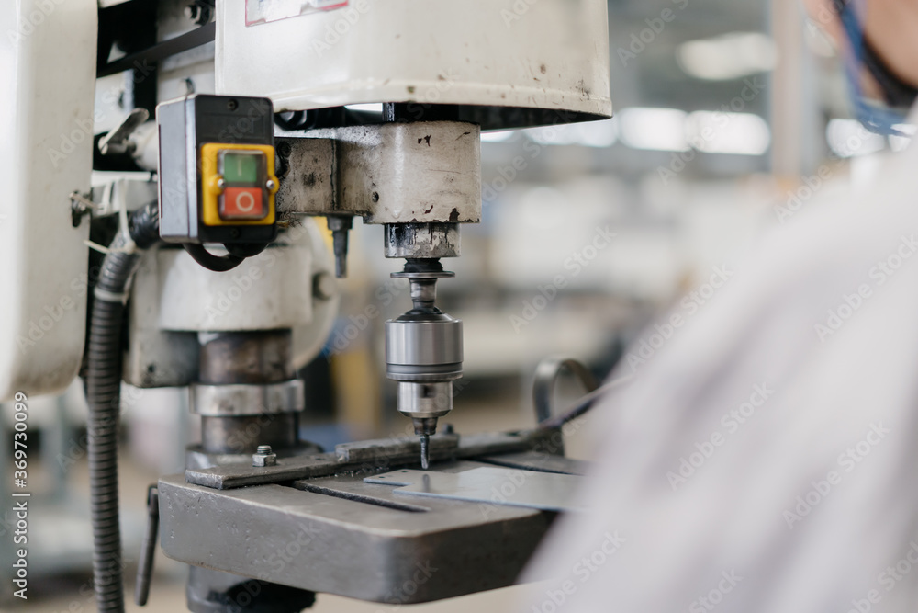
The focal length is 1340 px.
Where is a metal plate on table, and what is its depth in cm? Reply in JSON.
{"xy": [490, 487], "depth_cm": 111.5}
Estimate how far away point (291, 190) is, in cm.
113.2
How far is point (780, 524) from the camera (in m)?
0.700
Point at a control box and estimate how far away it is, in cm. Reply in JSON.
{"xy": [217, 170], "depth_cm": 105.7}
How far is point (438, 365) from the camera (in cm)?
112.0
